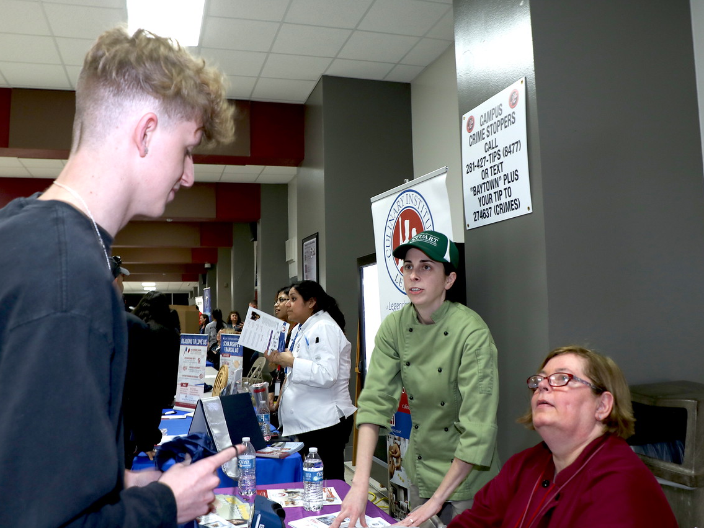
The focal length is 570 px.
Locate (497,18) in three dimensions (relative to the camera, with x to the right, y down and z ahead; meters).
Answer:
(0.60, -1.01, 2.35)

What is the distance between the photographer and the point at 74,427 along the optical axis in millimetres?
643

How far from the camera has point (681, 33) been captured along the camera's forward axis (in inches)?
90.9

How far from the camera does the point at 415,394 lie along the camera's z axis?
2.12 m

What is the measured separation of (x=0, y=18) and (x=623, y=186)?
13.9ft

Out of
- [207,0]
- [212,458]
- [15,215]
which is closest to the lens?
[15,215]

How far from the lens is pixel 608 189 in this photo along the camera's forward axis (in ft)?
7.02

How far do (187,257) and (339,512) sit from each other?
13621 millimetres

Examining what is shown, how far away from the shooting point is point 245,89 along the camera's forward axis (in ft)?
18.3

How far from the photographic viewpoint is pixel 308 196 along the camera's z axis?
5868 mm

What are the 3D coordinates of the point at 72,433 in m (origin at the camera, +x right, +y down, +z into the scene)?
(-0.31, 0.19, 0.64)

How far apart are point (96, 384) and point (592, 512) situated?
45.9 inches

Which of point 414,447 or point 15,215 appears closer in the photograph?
point 15,215

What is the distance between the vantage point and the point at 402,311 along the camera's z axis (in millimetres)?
2299

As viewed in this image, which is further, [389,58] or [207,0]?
[389,58]

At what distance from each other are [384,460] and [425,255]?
2.56 meters

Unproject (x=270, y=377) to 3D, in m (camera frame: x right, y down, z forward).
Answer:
(-0.67, 0.93, 4.68)

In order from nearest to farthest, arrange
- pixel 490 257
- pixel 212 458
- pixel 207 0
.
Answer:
pixel 212 458 → pixel 490 257 → pixel 207 0

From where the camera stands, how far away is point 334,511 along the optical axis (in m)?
1.95

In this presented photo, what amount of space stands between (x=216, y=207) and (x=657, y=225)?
24.5ft

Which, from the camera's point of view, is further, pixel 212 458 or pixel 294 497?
pixel 294 497

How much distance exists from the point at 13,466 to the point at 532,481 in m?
1.36

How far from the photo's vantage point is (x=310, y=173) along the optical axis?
5.78 metres
